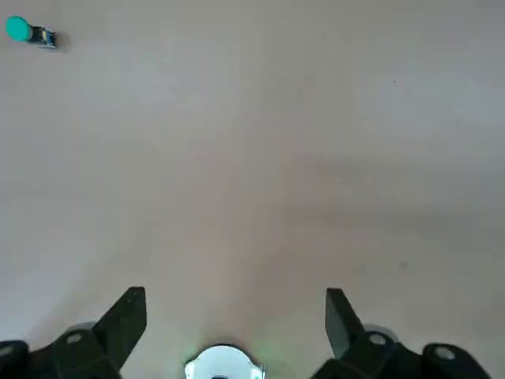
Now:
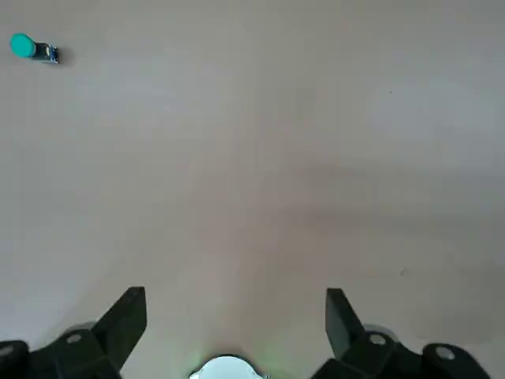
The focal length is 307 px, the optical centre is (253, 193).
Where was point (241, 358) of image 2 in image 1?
[237, 348]
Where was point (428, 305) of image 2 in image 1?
[426, 300]
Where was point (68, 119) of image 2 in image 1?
[65, 106]
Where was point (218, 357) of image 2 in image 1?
[215, 346]
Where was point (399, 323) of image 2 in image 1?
[397, 317]
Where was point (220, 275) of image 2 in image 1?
[217, 265]
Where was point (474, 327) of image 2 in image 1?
[473, 323]
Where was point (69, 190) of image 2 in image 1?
[67, 178]
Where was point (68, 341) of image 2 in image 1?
on the gripper
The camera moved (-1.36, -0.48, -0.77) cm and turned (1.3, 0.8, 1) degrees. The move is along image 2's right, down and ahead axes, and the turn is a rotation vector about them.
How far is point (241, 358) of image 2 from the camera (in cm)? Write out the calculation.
Same point in image 1: (237, 348)
Lens distortion: small
Without the rotation = (237, 348) rotated by (-1.3, -0.8, -1) degrees = (235, 357)
Parallax in x = 235 - 241 = -6 px, too small to triangulate
Estimated depth: about 73.8 cm
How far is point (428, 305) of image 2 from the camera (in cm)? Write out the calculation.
Same point in image 1: (426, 300)
Lens distortion: small
Without the rotation = (426, 300) rotated by (-1.3, -0.8, -1) degrees = (424, 304)
Parallax in x = 424 - 428 = -4 px, too small to triangulate
Estimated depth: about 70.5 cm
